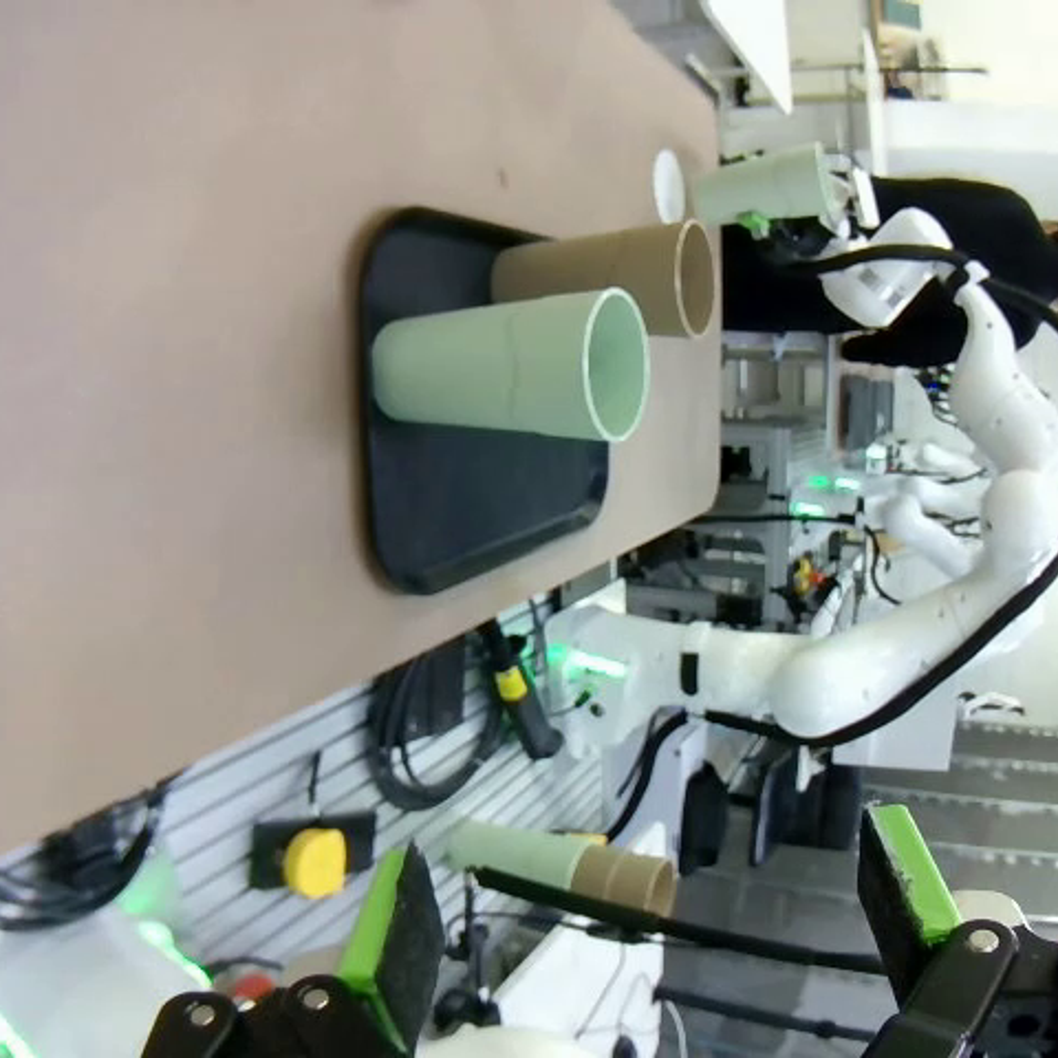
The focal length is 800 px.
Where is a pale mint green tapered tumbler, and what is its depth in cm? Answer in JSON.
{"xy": [545, 364], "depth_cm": 41.7}
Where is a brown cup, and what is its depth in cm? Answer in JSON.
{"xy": [629, 880], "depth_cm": 78.8}
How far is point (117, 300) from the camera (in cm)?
31.8
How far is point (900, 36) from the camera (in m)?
3.747
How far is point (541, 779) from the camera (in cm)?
104.7
